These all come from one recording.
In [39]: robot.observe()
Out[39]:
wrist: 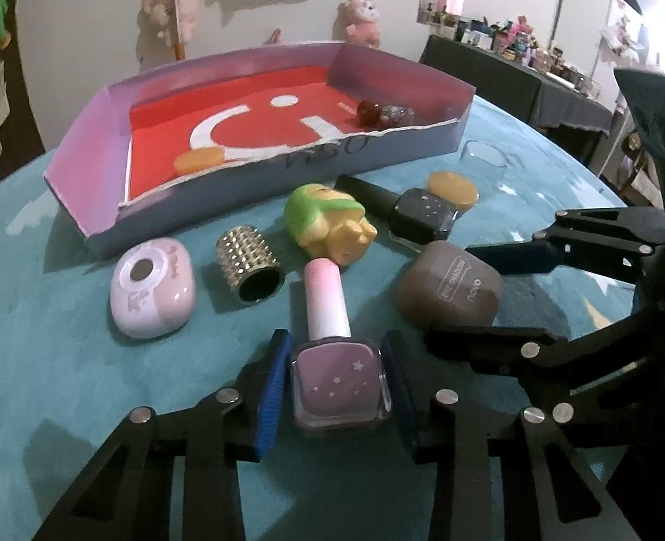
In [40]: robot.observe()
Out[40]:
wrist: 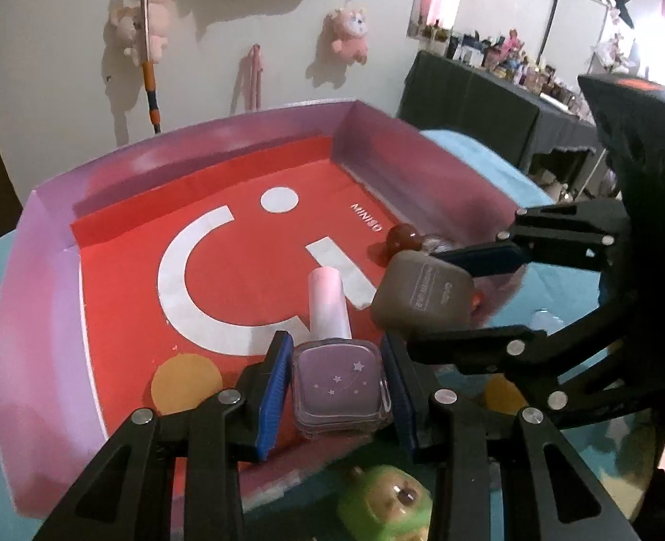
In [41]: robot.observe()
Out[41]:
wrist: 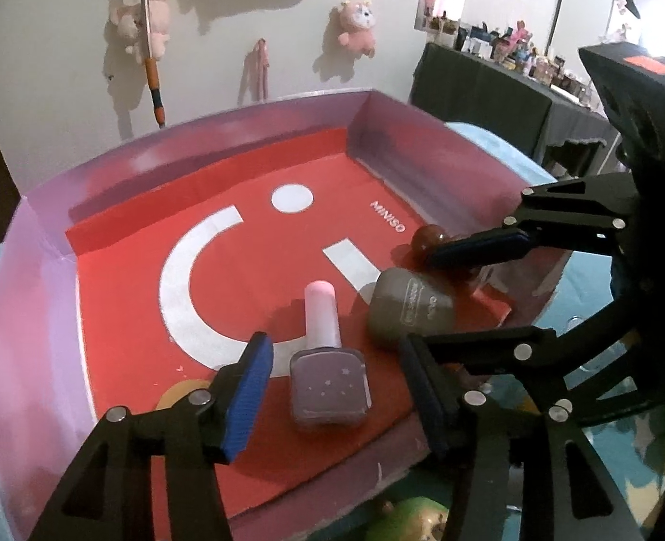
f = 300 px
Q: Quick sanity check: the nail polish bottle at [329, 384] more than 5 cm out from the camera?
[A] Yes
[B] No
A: [A] Yes
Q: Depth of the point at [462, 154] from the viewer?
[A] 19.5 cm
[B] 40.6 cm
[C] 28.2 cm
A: [A] 19.5 cm
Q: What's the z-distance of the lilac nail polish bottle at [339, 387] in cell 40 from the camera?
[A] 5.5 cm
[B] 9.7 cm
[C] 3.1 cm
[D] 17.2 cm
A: [B] 9.7 cm
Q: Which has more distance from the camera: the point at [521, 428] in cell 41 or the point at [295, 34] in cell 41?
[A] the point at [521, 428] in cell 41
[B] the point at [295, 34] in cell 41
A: [B] the point at [295, 34] in cell 41
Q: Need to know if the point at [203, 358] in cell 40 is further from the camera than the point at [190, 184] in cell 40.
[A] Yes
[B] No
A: [B] No
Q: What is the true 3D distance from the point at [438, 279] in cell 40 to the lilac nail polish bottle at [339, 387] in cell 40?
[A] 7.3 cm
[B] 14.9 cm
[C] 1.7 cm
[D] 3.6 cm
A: [A] 7.3 cm
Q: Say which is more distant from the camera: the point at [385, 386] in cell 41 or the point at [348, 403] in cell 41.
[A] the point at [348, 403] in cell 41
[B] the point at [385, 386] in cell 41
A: [B] the point at [385, 386] in cell 41
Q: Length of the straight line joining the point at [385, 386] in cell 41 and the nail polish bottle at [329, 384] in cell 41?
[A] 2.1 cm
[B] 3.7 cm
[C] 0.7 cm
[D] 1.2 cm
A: [B] 3.7 cm
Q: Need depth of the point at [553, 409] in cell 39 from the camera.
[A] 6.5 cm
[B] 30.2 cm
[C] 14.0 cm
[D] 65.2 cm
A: [A] 6.5 cm
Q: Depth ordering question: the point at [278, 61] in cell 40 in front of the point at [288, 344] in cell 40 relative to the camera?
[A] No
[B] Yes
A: [A] No
